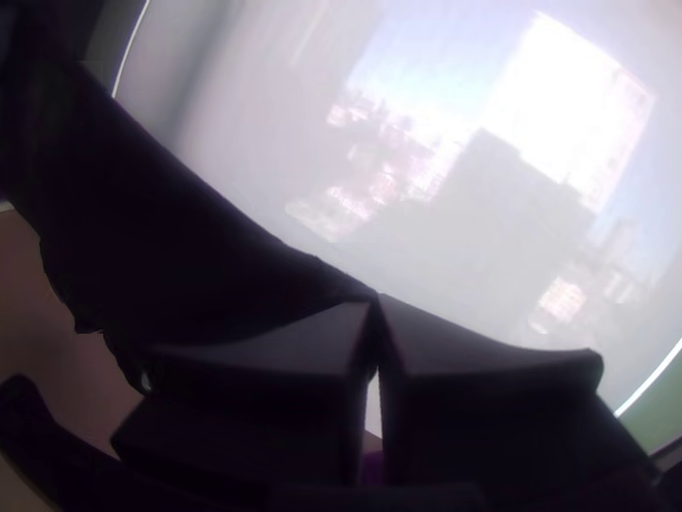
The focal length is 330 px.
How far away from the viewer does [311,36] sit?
1.862ft

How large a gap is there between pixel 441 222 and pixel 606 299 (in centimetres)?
37.6

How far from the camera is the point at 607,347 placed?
1.611 ft

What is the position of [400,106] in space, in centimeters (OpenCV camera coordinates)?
(10.5, -27.1, 54.1)

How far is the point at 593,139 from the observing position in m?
0.416

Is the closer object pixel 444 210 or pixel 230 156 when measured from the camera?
pixel 444 210

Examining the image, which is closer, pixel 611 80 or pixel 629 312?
pixel 611 80

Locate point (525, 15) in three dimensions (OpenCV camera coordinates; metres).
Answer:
(0.326, -0.430, 0.397)

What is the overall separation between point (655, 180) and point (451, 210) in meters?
0.421

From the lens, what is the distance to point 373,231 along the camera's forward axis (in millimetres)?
626

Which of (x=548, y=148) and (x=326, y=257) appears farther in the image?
(x=326, y=257)

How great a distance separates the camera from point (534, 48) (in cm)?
41.2

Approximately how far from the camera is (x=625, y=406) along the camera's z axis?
492 millimetres

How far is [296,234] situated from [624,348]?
76.6 centimetres

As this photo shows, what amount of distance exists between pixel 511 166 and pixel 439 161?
5.21 inches

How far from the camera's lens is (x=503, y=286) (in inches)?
21.83

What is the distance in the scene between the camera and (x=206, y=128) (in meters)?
0.731

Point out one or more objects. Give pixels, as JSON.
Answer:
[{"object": "t-shirt", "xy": [196, 246]}]
